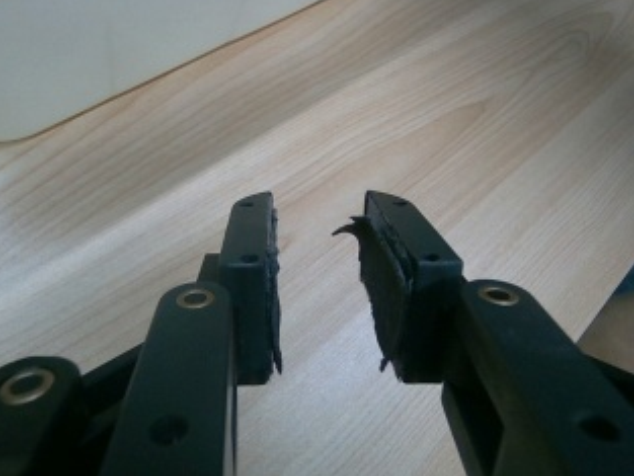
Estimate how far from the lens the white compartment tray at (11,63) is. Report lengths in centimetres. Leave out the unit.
12.1

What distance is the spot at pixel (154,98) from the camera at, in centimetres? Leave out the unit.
17.9

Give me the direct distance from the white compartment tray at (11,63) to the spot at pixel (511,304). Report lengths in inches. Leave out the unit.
5.7

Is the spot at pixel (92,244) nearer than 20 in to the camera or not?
Yes

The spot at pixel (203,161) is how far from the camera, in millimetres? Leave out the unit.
180

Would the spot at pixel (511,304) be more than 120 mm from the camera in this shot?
No

